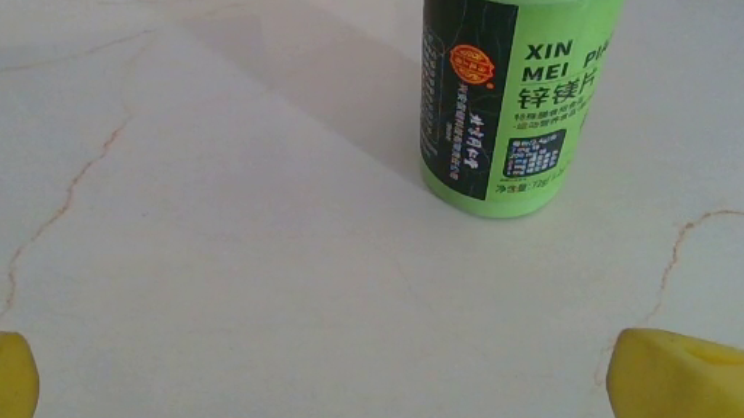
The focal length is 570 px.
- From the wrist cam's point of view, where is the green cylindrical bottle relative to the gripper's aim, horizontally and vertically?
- 1.9in right, then 1.7in up
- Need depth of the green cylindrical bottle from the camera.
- 5.1in
